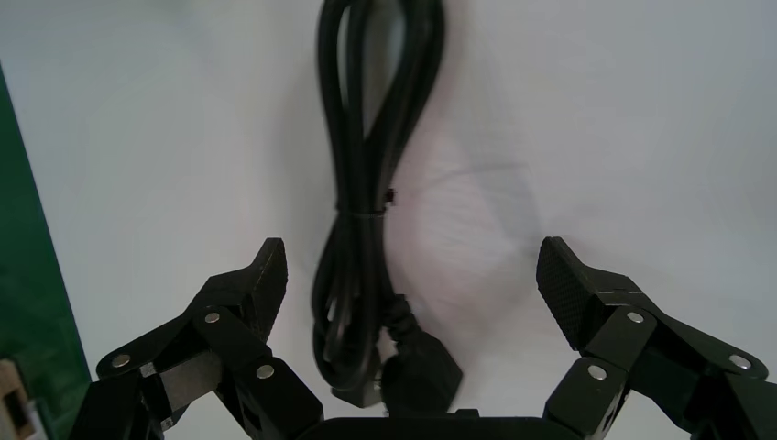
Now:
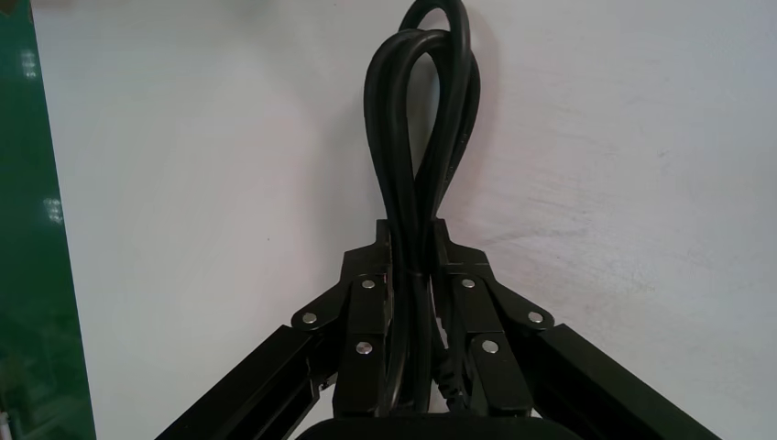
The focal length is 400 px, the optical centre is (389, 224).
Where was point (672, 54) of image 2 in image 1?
out of view
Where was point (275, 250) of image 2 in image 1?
[250, 213]
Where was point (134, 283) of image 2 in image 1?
[124, 256]
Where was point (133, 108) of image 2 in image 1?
[104, 82]
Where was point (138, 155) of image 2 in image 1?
[115, 129]
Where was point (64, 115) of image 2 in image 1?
[40, 94]
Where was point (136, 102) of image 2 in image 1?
[106, 76]
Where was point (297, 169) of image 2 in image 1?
[264, 130]
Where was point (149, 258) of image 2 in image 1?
[136, 231]
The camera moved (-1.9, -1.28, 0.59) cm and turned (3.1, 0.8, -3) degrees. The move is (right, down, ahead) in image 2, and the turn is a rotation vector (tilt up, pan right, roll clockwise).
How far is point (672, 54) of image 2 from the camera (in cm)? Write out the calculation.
Match in image 1: out of view, so can't triangulate
Estimated depth ≈ 13.4 cm
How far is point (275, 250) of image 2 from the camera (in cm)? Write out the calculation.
Match in image 1: (250, 213)
Lens distortion: small
Corrected for the turn = (250, 213) rotated by (-3.1, -0.8, 3) degrees = (244, 227)
Disparity in x = 244 − 275 = -31 px
Pixels from centre = 244 − 389 = -145 px
Depth = (focal length × move right − pixels from centre × move ahead) ÷ disparity = (400 × (-1.9) − (-145) × 0.59) ÷ (-31) = (-760 − (-85.55)) ÷ (-31) = -674.45 ÷ (-31) = 21.8 cm
